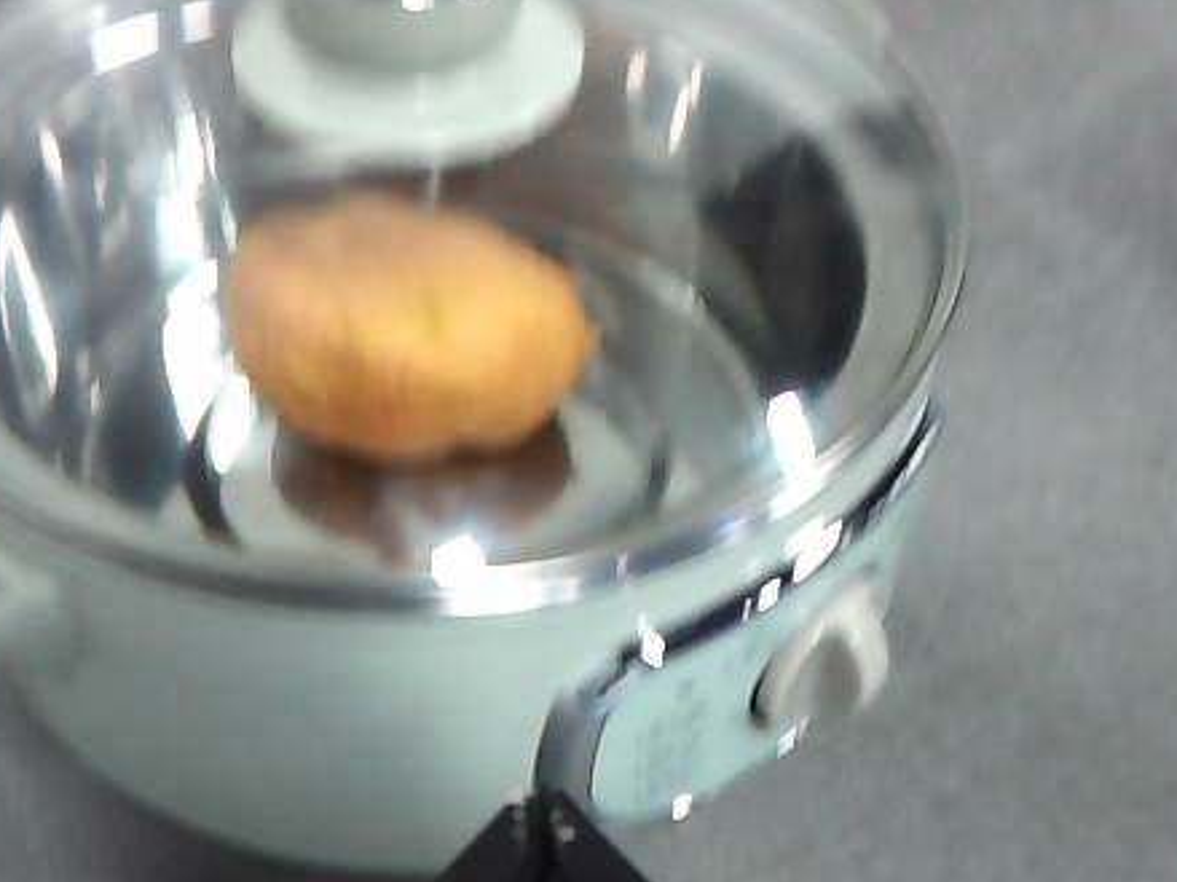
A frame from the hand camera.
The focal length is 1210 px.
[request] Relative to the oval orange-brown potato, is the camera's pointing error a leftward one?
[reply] no
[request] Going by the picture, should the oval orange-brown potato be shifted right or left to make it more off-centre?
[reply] left
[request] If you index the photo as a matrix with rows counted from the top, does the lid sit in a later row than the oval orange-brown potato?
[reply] no
